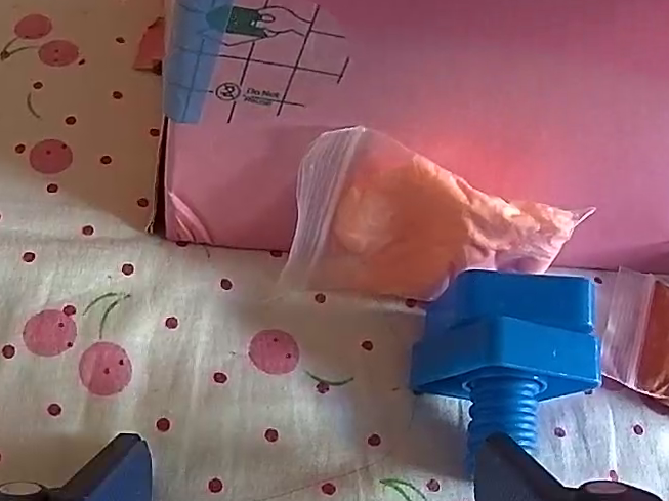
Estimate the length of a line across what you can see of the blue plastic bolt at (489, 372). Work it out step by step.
True size ≈ 4.5 cm
Opposite edges: (411, 372), (599, 372)
Apparent size = 599 − 411 = 188 px
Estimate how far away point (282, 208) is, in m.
0.187
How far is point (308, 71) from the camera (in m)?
0.153
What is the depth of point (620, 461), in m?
0.184
